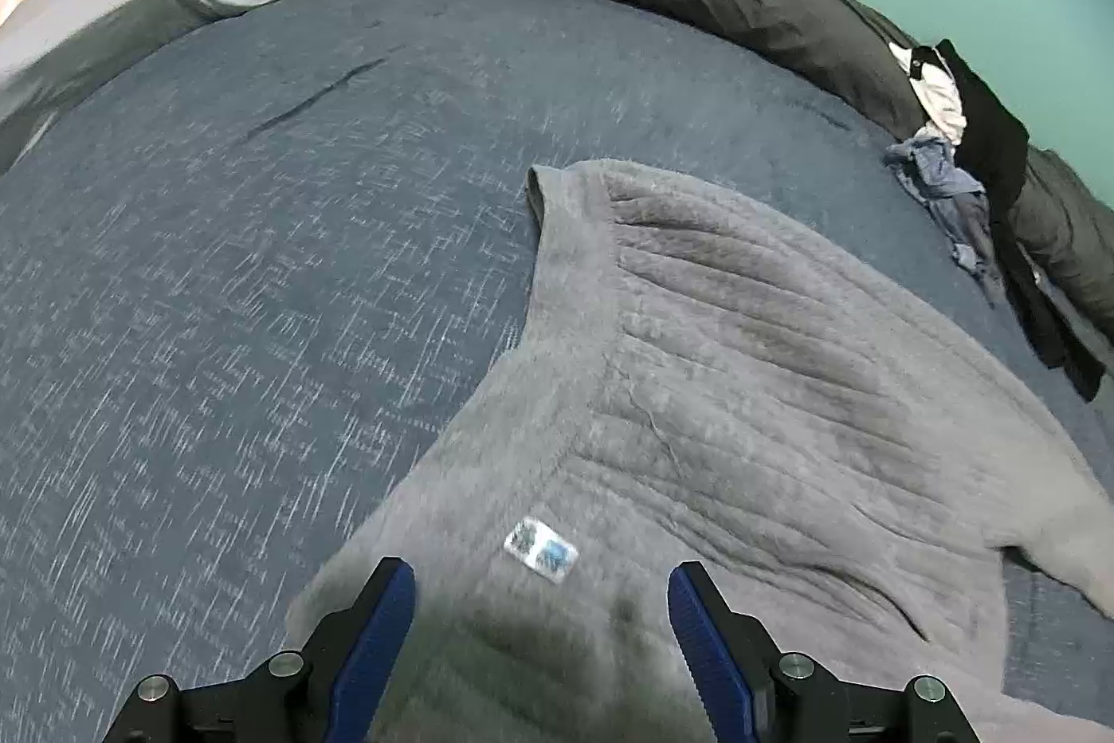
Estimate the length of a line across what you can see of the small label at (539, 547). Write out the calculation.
Real size ≈ 2.4 cm
Edges: (514, 528), (569, 570)
Size in the image = √((569 - 514)² + (570 - 528)²) = 69 px
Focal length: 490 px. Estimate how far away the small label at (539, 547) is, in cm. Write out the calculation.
Distance = focal length · real size / size in the image = 490 · 2.4 / 69 = 17.0 cm
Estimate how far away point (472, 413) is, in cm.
18.5
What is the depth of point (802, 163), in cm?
38.3
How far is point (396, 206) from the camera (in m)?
0.242
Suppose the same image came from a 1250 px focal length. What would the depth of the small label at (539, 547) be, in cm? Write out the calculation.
Distance = focal length · real size / size in the image = 1250 · 2.4 / 69 = 43.5 cm
